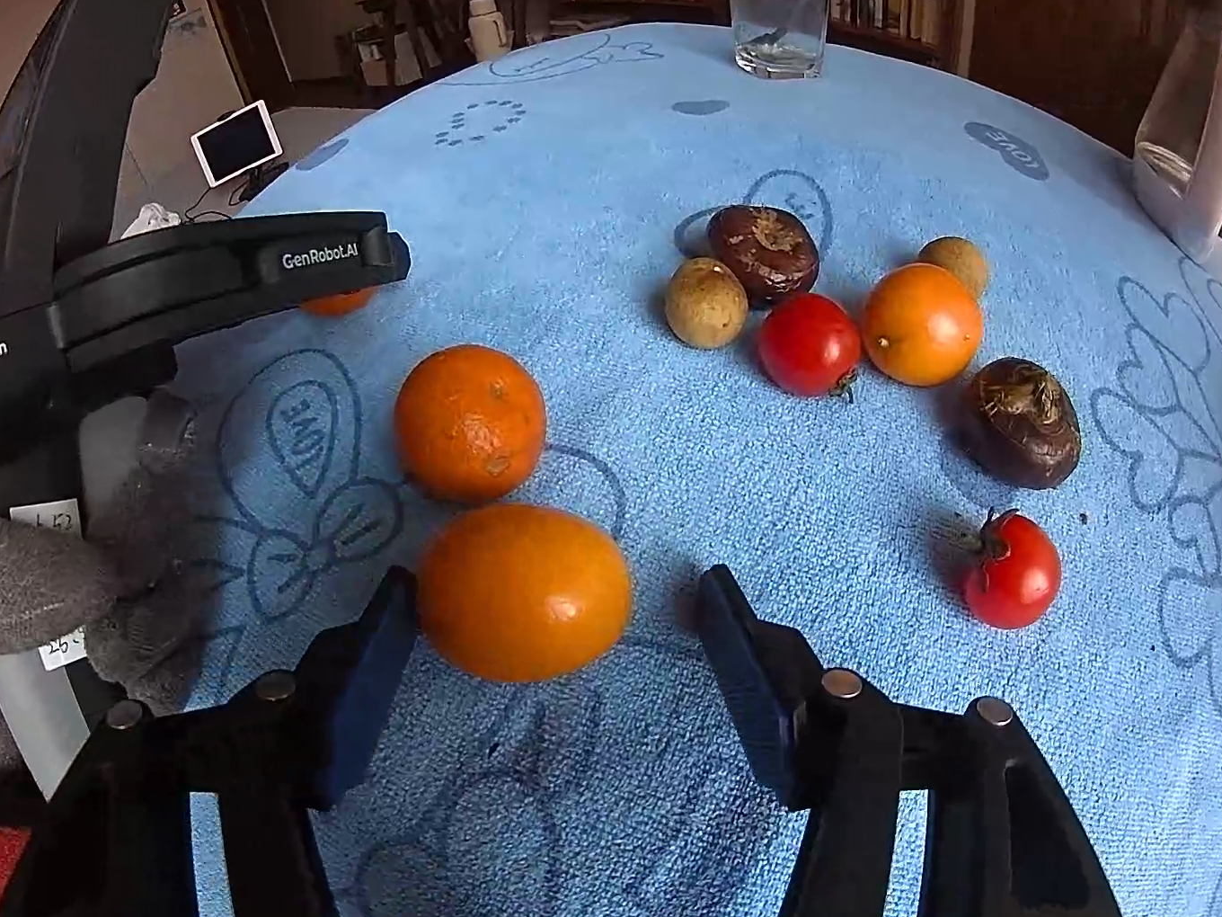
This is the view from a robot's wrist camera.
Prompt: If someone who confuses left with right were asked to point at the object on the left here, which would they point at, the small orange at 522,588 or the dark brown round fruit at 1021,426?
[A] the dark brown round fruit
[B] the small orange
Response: A

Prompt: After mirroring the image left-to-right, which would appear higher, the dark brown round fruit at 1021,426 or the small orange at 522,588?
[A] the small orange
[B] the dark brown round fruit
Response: B

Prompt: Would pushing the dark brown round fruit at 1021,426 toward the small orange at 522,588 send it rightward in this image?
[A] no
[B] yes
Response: A

